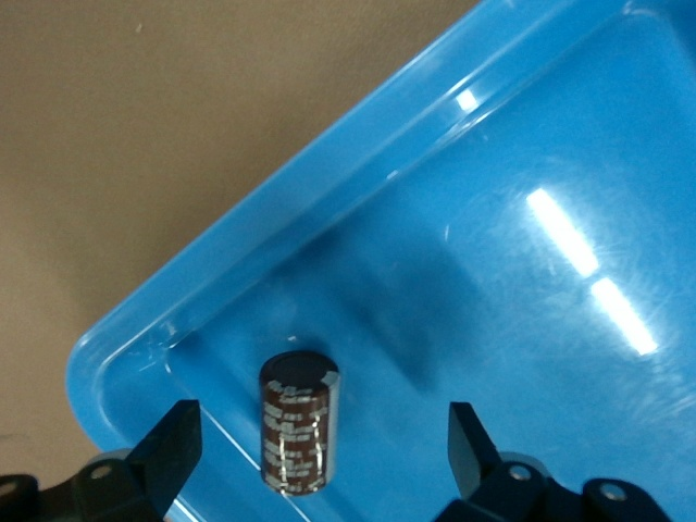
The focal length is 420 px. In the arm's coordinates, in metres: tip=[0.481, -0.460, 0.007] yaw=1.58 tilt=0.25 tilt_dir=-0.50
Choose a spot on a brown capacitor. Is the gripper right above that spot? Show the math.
Brown capacitor: pixel (297, 421)
Where the gripper would land: (325, 424)
Offset right in the picture ≈ -0.006 m
Offset up in the picture ≈ 0.013 m
Picture right, in the arm's axes = (cos(yaw), sin(yaw)) = (cos(1.58), sin(1.58)) = (-0.009, 1.000)
Picture up, in the arm's axes = (-sin(yaw), cos(yaw)) = (-1.000, -0.009)
Move = offset right * picture right + offset up * picture up = -0.006 * (-0.009, 1.000) + 0.013 * (-1.000, -0.009) = (-0.013, -0.006) m
New position = tip + move = (0.481, -0.460) + (-0.013, -0.006) = (0.468, -0.466) m
Distance to move = sqrt((-0.013)^2 + (-0.006)^2) = 0.014 m
Lined up (within 0.02 m)? 0.014 < 0.02, so yes
